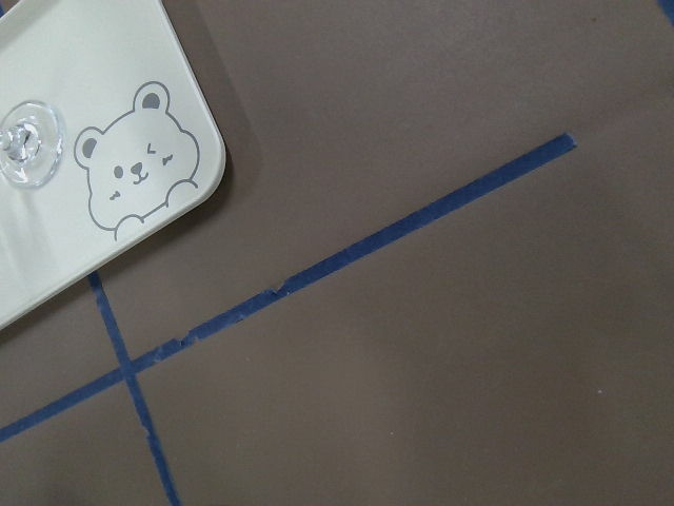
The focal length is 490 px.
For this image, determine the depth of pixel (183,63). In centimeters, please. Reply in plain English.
From where the picture was taken, pixel (183,63) is about 33 centimeters away.
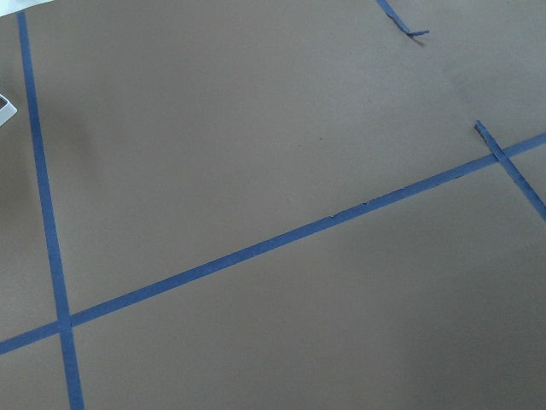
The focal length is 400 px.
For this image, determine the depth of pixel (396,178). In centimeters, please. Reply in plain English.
From where the picture was taken, pixel (396,178) is about 36 centimeters away.
